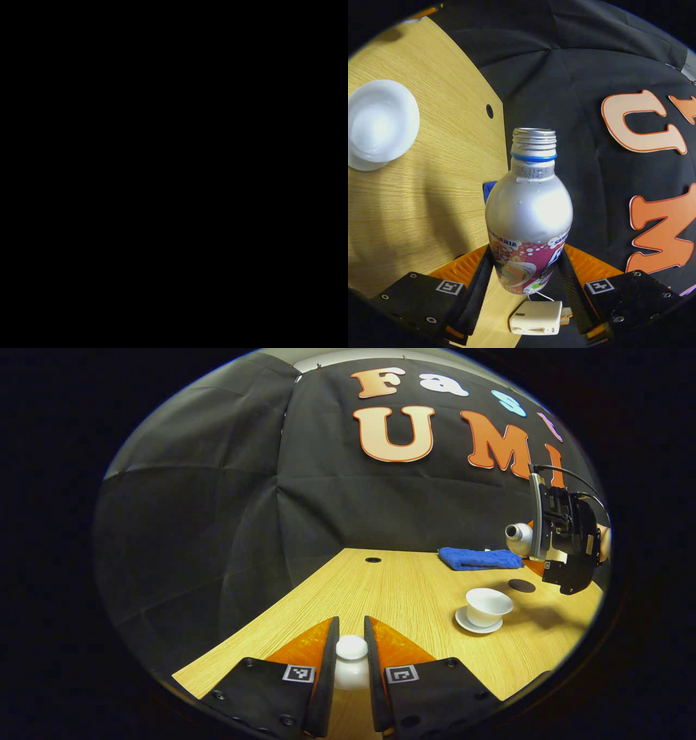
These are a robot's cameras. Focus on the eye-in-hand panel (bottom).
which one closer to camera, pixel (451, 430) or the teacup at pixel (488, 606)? The teacup at pixel (488, 606).
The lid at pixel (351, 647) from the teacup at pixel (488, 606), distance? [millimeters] Somewhere around 232 mm.
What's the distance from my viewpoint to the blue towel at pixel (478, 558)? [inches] 18.1 in.
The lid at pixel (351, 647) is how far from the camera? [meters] Roughly 0.098 m.
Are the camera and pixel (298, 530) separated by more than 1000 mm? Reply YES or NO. NO
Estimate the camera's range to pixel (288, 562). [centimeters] I'd estimate 75.5 cm.
